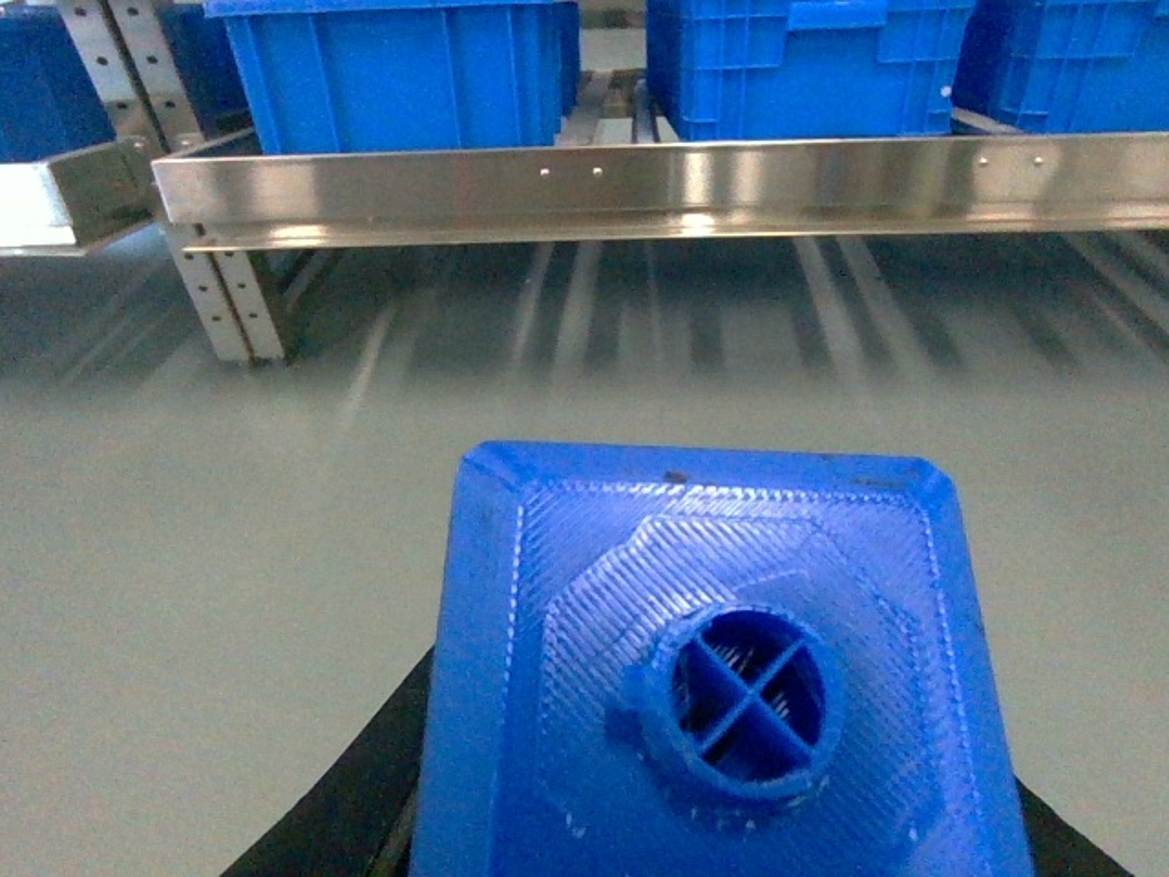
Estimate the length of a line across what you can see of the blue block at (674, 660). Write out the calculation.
True span: about 4.9 cm
Opposite edges: (435, 660), (989, 660)
Apparent span = 989 - 435 = 554 px
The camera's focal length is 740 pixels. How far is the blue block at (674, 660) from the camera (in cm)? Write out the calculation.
Depth = focal length * true span / apparent span = 740 * 4.9 / 554 = 6.5 cm
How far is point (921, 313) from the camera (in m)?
1.208
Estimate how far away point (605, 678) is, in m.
0.062
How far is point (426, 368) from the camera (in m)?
1.153
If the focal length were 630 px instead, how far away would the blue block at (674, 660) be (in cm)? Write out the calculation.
Depth = focal length * true span / apparent span = 630 * 4.9 / 554 = 5.6 cm
